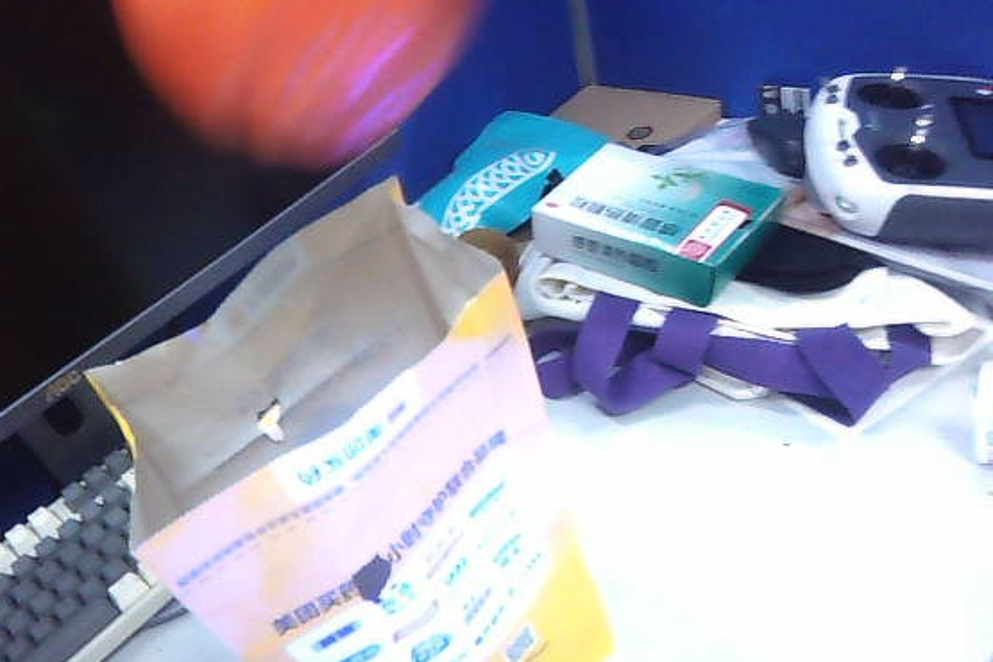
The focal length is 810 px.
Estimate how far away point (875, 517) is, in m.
0.482
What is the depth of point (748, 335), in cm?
54.4
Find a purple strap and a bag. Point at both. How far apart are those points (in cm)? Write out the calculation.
Purple strap: pixel (625, 364), depth ≈ 58.4 cm
Bag: pixel (346, 507), depth ≈ 26.9 cm
Difference across the image ≈ 18.1 cm
Depth difference = 58.4 - 26.9 = 31.5 cm
Total distance = sqrt(difference across the image^2 + depth difference^2) = sqrt(18.1^2 + 31.5^2) = 36.3 cm
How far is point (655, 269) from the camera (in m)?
0.570
